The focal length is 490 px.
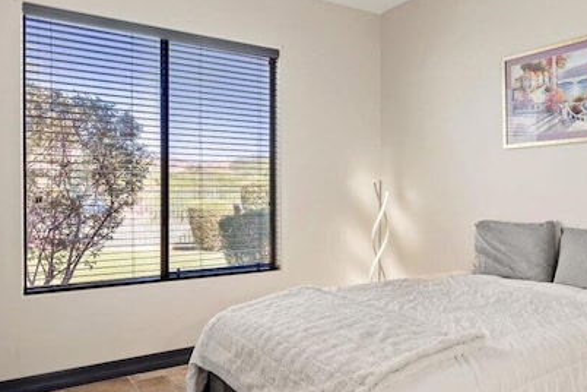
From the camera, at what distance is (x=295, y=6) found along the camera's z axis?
4.14 m

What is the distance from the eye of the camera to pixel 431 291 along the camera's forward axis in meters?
2.75

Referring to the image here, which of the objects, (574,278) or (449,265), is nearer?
(574,278)

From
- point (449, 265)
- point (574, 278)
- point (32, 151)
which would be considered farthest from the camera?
point (449, 265)

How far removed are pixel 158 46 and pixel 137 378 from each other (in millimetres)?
2304

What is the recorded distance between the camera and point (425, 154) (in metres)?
4.12

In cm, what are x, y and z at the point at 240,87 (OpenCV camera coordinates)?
(-42, -87, 398)

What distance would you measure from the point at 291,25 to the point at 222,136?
1121 mm

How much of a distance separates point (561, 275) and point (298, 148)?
2.21m

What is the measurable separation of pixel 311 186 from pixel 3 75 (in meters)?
2.31

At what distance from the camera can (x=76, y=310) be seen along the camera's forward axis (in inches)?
130

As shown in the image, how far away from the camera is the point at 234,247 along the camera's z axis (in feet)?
12.9

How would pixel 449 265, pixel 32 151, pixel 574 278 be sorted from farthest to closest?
pixel 449 265
pixel 32 151
pixel 574 278

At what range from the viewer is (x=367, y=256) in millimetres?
4540

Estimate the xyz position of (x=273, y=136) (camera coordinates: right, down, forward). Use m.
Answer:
(-0.16, -0.49, 4.11)

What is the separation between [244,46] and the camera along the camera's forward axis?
155 inches

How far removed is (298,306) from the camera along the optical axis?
7.80ft

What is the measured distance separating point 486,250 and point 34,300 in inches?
116

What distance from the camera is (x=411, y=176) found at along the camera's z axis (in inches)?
168

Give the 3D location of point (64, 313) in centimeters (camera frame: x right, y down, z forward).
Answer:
(-145, 75, 326)

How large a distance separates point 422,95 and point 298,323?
2.70 meters

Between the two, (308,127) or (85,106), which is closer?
(85,106)

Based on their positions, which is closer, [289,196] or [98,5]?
[98,5]
